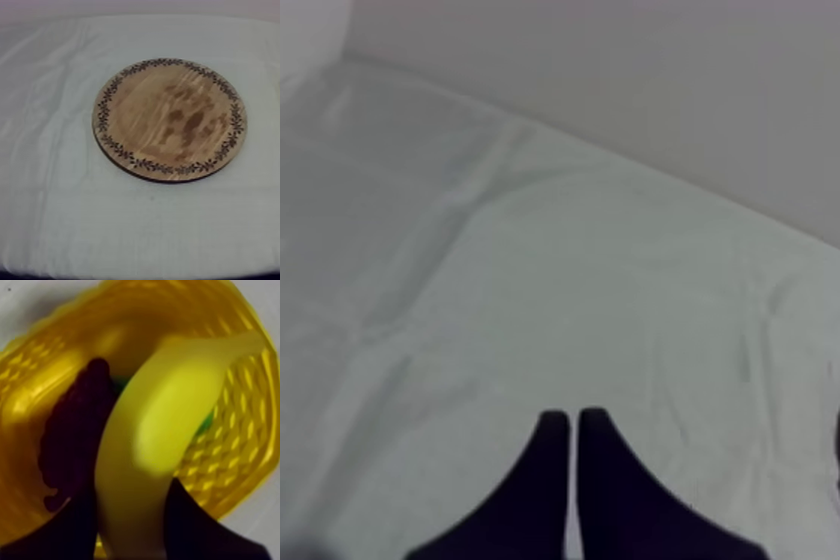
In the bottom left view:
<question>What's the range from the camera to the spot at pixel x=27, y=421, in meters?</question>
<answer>0.220 m</answer>
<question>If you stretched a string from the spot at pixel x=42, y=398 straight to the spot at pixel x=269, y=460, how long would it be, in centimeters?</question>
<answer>18.1 cm</answer>
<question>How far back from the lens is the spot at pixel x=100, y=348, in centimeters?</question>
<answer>22.1 cm</answer>
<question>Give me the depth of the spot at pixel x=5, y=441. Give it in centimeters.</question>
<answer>20.6 cm</answer>
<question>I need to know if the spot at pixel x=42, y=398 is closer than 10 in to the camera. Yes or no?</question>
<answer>Yes</answer>
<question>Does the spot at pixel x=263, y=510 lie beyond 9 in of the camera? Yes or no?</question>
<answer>Yes</answer>
